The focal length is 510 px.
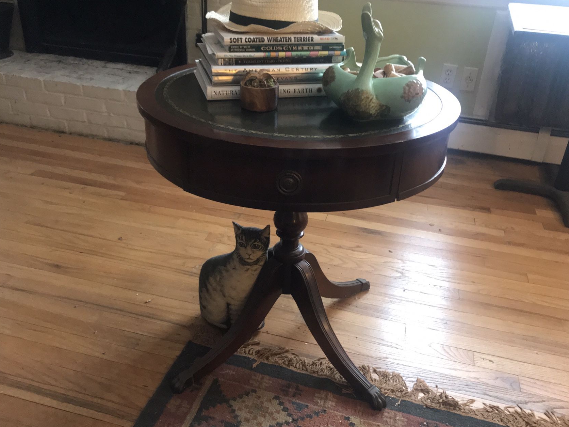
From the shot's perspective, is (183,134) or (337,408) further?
(337,408)

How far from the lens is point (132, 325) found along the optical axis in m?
1.41

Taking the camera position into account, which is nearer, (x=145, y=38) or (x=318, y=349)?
(x=318, y=349)

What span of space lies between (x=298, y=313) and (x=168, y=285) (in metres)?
0.42

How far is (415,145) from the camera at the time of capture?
2.88 ft

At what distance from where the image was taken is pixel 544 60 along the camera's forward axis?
6.94ft

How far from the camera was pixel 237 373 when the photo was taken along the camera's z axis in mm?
1269

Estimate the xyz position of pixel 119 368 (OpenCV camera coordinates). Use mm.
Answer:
(-415, 389, 1274)

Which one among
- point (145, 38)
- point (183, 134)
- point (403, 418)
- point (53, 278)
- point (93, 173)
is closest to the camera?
point (183, 134)

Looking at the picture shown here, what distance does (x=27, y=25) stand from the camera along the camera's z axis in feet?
9.11

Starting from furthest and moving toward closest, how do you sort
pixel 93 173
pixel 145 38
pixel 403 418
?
pixel 145 38 > pixel 93 173 > pixel 403 418

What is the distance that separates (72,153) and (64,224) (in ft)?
2.13

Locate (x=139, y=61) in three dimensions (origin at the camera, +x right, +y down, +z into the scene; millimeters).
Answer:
(-772, -812, 2685)

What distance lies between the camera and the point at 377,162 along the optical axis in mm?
871

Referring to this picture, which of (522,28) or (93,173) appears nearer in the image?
(522,28)

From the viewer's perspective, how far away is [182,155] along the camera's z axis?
0.90 meters

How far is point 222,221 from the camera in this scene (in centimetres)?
190

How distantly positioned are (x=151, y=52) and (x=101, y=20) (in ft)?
1.09

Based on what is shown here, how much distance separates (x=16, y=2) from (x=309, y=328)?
8.51 feet

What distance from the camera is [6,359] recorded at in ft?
4.23

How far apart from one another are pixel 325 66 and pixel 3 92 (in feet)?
7.16

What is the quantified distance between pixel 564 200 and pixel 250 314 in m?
1.49

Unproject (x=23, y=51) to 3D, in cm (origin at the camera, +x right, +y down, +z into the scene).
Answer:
(-147, -91, 284)
